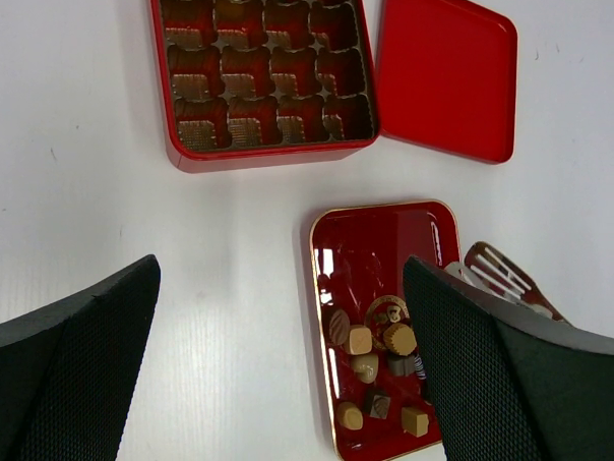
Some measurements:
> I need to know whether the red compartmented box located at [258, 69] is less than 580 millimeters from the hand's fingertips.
Yes
